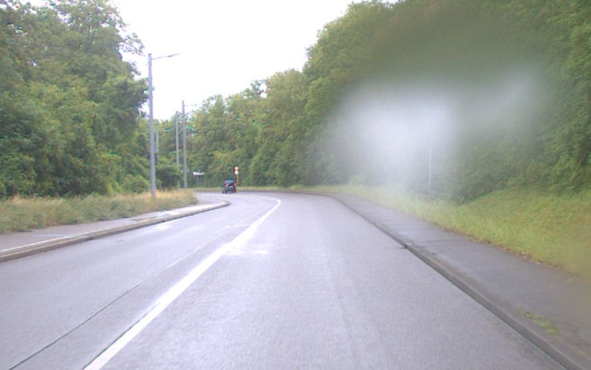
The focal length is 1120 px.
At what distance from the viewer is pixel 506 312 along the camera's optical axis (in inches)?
461

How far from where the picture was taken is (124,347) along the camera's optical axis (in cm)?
987

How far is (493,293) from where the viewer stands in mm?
13019

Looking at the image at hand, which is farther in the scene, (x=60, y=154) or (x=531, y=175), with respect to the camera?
(x=60, y=154)

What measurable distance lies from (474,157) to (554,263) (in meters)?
26.3

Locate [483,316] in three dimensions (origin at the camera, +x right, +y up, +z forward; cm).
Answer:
(197, -131, 1167)

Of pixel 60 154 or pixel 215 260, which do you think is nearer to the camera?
pixel 215 260

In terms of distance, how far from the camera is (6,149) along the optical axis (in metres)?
45.4

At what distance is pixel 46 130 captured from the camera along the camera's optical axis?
4571 cm

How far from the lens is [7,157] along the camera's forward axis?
148 ft

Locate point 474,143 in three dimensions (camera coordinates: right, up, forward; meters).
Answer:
(6.99, 1.56, 43.63)

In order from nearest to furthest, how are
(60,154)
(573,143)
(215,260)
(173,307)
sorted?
(173,307)
(215,260)
(573,143)
(60,154)

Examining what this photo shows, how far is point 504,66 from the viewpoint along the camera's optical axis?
37.4 meters

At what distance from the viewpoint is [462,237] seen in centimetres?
2291

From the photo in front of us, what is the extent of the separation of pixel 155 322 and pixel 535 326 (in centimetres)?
401

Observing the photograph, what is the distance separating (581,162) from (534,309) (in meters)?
17.4

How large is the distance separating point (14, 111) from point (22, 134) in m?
1.01

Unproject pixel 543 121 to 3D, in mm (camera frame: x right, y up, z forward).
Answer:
(7346, 1779, 32939)

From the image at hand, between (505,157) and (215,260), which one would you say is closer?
(215,260)

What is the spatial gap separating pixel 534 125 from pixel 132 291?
20.4m

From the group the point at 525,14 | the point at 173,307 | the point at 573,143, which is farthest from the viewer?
the point at 525,14

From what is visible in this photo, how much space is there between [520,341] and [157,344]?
327cm

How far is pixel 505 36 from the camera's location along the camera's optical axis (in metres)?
37.2
